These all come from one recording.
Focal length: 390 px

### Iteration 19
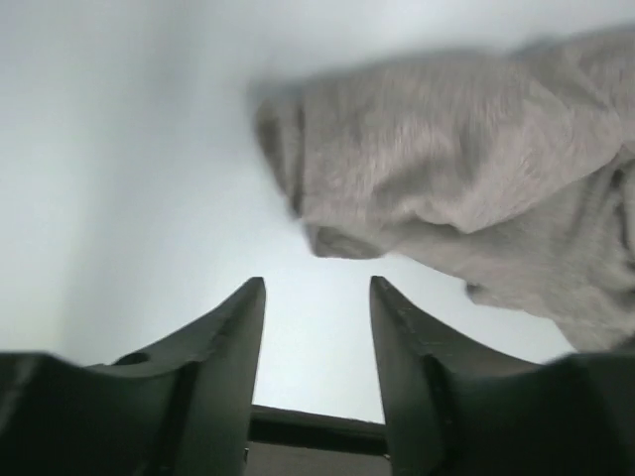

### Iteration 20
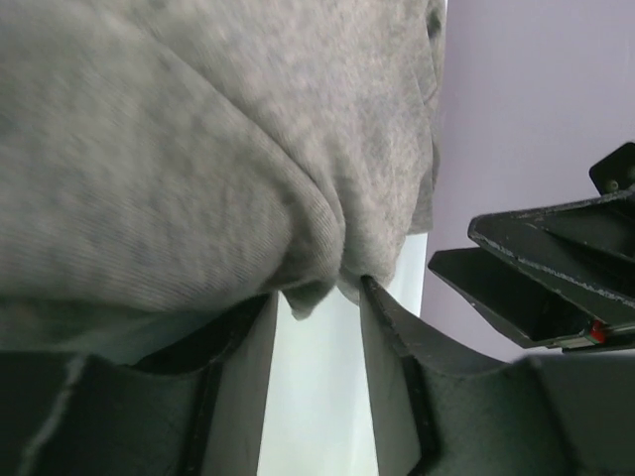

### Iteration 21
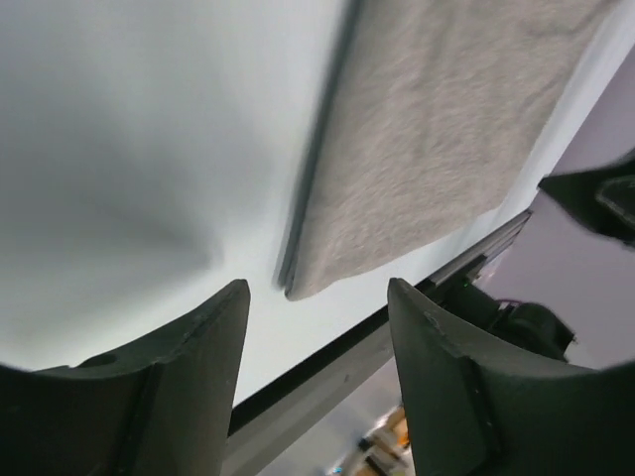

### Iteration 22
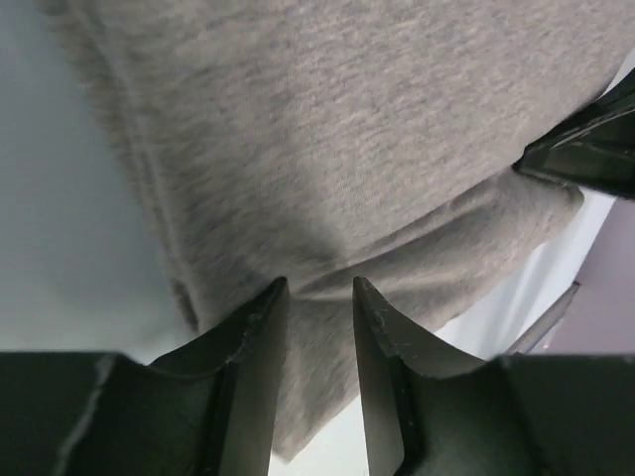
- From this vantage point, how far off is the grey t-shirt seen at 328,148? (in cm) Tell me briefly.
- I'd estimate 12 centimeters.
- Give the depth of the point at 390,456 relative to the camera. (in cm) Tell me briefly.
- I'd estimate 8 centimeters.
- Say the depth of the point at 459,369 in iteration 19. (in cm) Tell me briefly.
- 6 centimeters or so.
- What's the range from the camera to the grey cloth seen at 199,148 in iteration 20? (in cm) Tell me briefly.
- Estimated at 7 centimeters.
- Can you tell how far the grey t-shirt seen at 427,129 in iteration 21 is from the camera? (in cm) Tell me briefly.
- The grey t-shirt seen at 427,129 in iteration 21 sits about 20 centimeters away.
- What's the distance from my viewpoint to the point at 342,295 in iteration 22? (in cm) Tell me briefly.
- The depth is 16 centimeters.
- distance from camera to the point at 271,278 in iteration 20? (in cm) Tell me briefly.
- 10 centimeters or so.
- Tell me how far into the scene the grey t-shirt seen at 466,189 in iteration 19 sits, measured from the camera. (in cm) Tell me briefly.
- Somewhere near 24 centimeters.
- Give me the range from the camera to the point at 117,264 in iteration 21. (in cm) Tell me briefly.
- The point at 117,264 in iteration 21 sits about 12 centimeters away.
